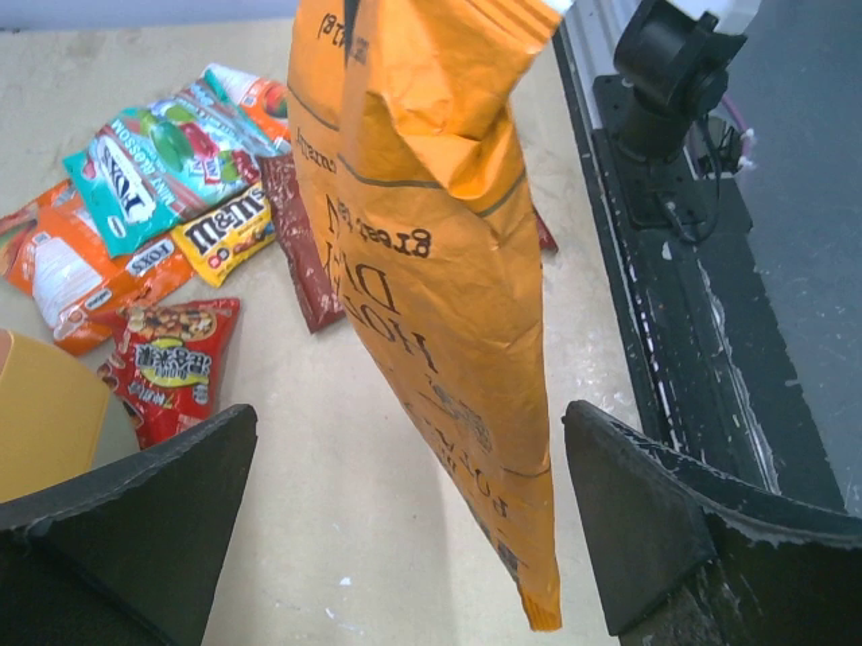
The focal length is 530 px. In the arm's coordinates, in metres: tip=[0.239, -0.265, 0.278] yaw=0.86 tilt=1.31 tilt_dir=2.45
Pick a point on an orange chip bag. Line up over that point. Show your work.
Orange chip bag: at (55, 259)
Going straight down, the gripper lands at: (443, 527)
Gap right in the picture ≈ -0.323 m
Gap up in the picture ≈ 0.209 m
Picture right, in the arm's axes = (cos(yaw), sin(yaw)) = (cos(0.86), sin(0.86)) = (0.652, 0.758)
Picture up, in the arm's axes = (-sin(yaw), cos(yaw)) = (-0.758, 0.652)
Move = gap right × picture right + gap up × picture up = -0.323 × (0.652, 0.758) + 0.209 × (-0.758, 0.652) = (-0.369, -0.109) m
New position = tip + move = (0.239, -0.265) + (-0.369, -0.109) = (-0.130, -0.374) m
Length of the move = √((-0.369)² + (-0.109)²) = 0.385 m
Lined up to begin with (within 0.02 m)? 0.385 ≥ 0.02, so no
